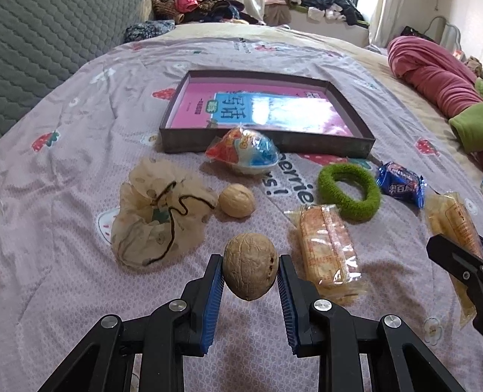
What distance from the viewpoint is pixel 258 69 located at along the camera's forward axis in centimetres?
49.2

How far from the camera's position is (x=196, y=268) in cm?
17.5

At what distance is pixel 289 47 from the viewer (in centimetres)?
73.8

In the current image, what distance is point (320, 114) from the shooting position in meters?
0.374

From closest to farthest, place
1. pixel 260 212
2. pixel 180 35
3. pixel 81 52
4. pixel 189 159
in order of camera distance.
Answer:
1. pixel 260 212
2. pixel 189 159
3. pixel 81 52
4. pixel 180 35

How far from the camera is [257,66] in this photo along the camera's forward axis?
19.89 inches

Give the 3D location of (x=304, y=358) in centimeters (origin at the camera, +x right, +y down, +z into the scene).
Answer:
(4.2, 11.0, 12.5)

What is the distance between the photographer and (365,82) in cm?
55.6

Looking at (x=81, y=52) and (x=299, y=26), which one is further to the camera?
(x=299, y=26)

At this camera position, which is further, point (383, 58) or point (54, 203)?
point (383, 58)

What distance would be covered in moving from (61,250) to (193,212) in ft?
0.460

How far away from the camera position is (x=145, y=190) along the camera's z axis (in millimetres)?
173

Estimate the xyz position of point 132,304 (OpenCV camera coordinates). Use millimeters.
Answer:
(-83, 81, 146)

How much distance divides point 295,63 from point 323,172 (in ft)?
1.546

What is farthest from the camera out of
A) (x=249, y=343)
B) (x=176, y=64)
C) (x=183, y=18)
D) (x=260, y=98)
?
(x=183, y=18)

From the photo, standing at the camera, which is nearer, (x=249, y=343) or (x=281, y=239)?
(x=249, y=343)

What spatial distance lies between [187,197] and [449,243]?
0.625 ft

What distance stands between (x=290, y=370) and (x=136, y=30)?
1.384 m

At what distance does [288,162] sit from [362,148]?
11.7cm

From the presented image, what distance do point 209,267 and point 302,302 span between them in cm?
4.7

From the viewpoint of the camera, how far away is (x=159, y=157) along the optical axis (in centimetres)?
27.5

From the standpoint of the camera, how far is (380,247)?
0.629 ft

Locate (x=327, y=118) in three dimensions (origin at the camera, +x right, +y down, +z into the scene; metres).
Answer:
(0.150, -0.137, 0.369)
